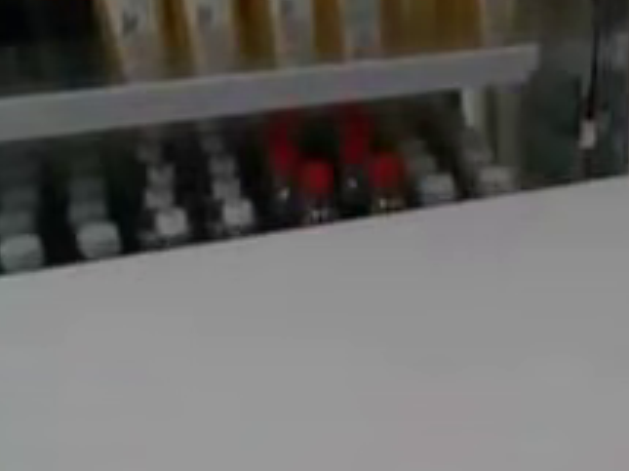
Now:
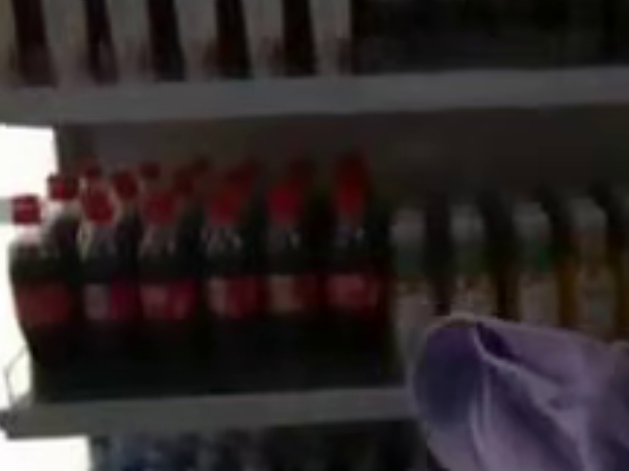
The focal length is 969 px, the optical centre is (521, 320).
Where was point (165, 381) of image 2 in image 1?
out of view
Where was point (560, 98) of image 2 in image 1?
out of view
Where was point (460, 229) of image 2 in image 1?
out of view
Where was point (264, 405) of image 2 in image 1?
out of view
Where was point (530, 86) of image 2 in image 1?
out of view
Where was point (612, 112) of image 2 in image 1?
out of view
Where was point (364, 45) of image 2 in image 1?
out of view
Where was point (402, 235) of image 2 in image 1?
out of view
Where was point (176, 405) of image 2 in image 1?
out of view
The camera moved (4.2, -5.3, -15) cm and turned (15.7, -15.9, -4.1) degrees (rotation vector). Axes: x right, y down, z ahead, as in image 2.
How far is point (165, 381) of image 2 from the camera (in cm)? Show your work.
In image 1: out of view, so can't triangulate
Depth by eye ≈ 114.5 cm
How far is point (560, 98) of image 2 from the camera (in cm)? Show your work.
In image 1: out of view, so can't triangulate
Depth by eye ≈ 110.8 cm
